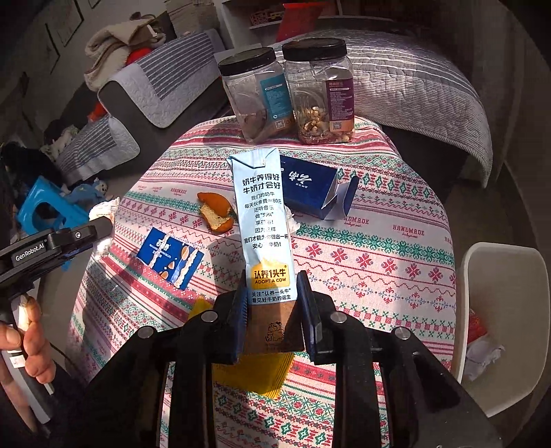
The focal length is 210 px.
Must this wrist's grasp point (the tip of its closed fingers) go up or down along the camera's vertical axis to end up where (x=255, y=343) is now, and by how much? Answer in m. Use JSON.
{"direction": "down", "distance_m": 0.023}

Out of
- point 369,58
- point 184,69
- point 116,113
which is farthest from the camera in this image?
point 184,69

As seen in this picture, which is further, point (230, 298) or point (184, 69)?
point (184, 69)

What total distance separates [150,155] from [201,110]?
0.337 m

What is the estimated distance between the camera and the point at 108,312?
0.245m

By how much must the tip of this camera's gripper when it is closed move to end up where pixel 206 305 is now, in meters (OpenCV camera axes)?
(-0.076, 0.050, 0.081)

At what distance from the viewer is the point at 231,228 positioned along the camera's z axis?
0.275 m

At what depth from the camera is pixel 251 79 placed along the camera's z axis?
257 millimetres

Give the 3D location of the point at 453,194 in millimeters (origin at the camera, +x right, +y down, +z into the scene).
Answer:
(544, -95, 476)

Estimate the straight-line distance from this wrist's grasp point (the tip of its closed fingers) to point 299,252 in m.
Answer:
0.107

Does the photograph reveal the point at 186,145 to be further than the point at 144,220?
Yes

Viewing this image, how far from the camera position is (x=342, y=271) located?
211 mm

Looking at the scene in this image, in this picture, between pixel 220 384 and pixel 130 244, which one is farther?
pixel 130 244

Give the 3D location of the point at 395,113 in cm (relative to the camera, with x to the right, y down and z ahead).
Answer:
(21.4, -20.1, 29.8)

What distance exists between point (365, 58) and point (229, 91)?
25.3 centimetres

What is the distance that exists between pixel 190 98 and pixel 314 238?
2.960ft

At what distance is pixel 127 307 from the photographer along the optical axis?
24.2cm

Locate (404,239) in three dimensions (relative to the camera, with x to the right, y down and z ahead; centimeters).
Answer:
(14.5, 1.6, 20.8)

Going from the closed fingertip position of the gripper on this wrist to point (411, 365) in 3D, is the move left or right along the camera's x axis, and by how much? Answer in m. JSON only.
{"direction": "right", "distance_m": 0.044}

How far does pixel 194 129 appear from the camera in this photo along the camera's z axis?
1.523 feet

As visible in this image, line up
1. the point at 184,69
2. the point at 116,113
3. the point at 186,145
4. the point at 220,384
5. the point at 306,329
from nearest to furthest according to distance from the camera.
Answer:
the point at 306,329 → the point at 220,384 → the point at 186,145 → the point at 116,113 → the point at 184,69

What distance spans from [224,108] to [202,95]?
21.7 centimetres

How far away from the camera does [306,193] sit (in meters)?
0.226

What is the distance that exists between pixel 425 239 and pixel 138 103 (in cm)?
86.5

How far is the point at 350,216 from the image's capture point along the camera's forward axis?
0.794ft

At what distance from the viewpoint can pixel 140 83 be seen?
517mm

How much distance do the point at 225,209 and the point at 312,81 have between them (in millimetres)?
212
